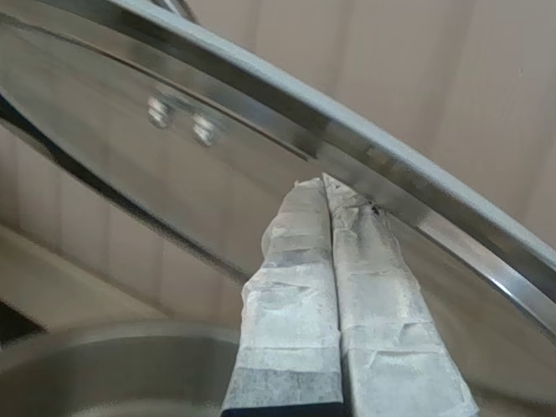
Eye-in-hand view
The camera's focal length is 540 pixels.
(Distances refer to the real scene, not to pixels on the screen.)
Distance between point (11, 387) and point (186, 388) please
11.7 centimetres
Is point (456, 147) less than 20 centimetres away from where the picture was taken? Yes or no?
no
Please tell me the depth of point (92, 230) as seen from the camera.
59.5 centimetres
As seen in the photo, which lies farther from the camera: point (436, 45) or point (248, 21)?
point (248, 21)
Compute the depth of point (186, 388) in camera coordinates.
39.1 centimetres
How far away does point (318, 77) sit from the point where this was shot?
40.2 centimetres
From the camera, how far is point (11, 387)?
33.3 centimetres
Any idea how far point (318, 77) is from point (248, 21)?
7.3 centimetres
